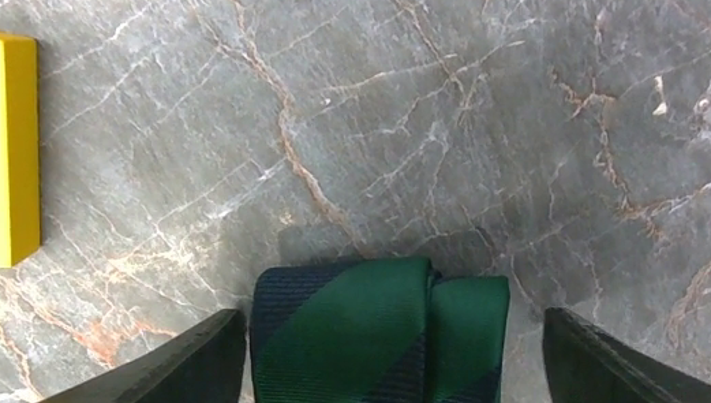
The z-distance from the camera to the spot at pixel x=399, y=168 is 14.2 cm.
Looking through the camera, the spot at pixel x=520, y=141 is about 13.9 cm away.
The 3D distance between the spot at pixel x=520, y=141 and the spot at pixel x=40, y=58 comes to 10.9 cm.
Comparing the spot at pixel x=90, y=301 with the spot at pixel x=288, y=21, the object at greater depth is the spot at pixel x=90, y=301.
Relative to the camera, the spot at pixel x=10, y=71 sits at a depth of 12.8 cm.
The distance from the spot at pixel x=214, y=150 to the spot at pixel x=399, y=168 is 4.3 cm.
